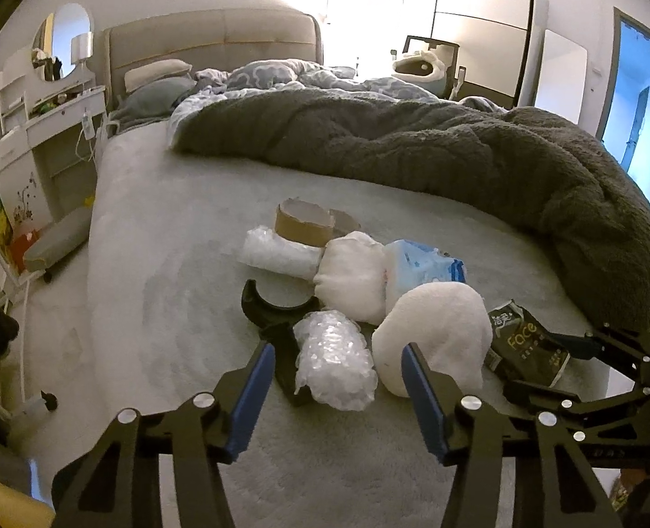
Prompt: Find the depth of the point at (319, 86).
A) 1.275 meters B) 0.839 meters C) 0.552 meters
Response: A

Prompt: For the point at (471, 151) and the point at (234, 61), which is farther from the camera?
A) the point at (234, 61) B) the point at (471, 151)
Response: A

Prompt: Tell me the distance from the viewpoint to the point at (295, 511).
A) 0.066 meters B) 0.094 meters
Response: B

Prompt: Farther one, the point at (205, 142) or the point at (337, 46)?
A) the point at (337, 46) B) the point at (205, 142)
Response: A

Prompt: How far apart are the point at (337, 46) and the point at (471, 151) in real space, point to point?
A) 4.470 meters B) 2.203 meters
Response: B

Prompt: Give me the range from the camera to the point at (141, 305).
A) 0.118 meters B) 0.046 meters C) 0.074 meters D) 0.191 meters
Response: D

